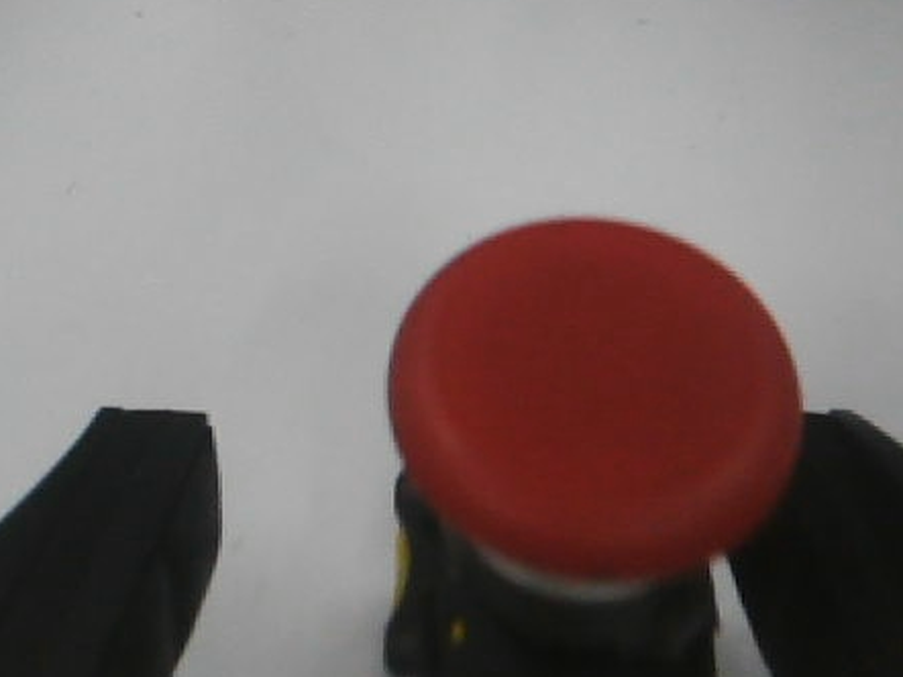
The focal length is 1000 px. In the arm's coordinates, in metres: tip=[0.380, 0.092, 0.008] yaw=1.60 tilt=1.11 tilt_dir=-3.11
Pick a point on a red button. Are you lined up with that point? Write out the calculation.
Red button: pixel (596, 396)
Going straight down, the gripper lands at: (481, 463)
Error right in the picture ≈ 0.009 m
Error up in the picture ≈ -0.014 m (measured in the arm's xy plane; from this camera angle, the point appears above the landing spot)
Picture right, in the arm's axes = (cos(yaw), sin(yaw)) = (cos(1.60), sin(1.60)) = (-0.029, 1.000)
Picture up, in the arm's axes = (-sin(yaw), cos(yaw)) = (-1.000, -0.029)
Move = error right × picture right + error up × picture up = 0.009 × (-0.029, 1.000) + (-0.014) × (-1.000, -0.029) = (0.014, 0.009) m
Target = tip + move = (0.380, 0.092) + (0.014, 0.009) = (0.394, 0.101) m
Length of the move = √(0.014² + 0.009²) = 0.017 m
Lined up (within 0.02 m)? 0.017 < 0.02, so yes
